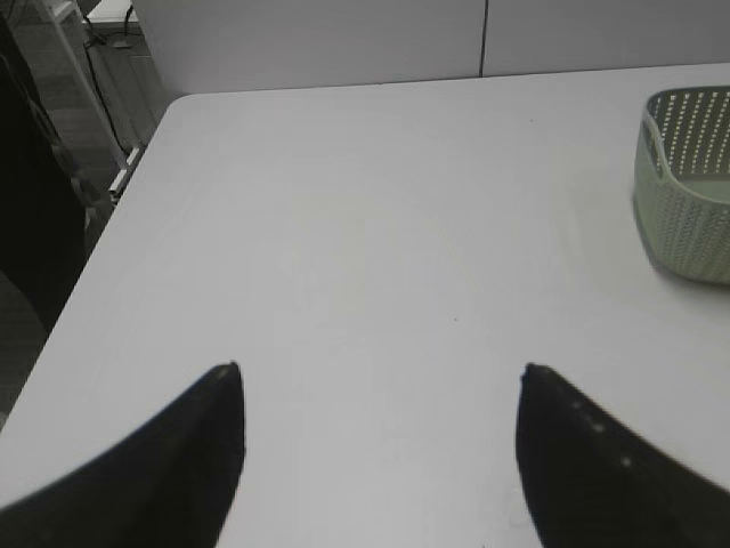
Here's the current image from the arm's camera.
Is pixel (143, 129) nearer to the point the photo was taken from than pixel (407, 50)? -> no
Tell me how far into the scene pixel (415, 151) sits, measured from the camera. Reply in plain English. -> Pixel (415, 151) sits about 58.6 cm away.
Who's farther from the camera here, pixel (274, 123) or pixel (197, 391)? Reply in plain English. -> Pixel (274, 123), it's more distant.
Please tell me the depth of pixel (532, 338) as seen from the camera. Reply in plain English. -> Its depth is about 41.0 cm.
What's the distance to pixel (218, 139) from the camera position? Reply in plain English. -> Around 63.4 cm.
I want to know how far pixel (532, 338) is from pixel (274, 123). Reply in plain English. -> The distance is about 39.0 cm.
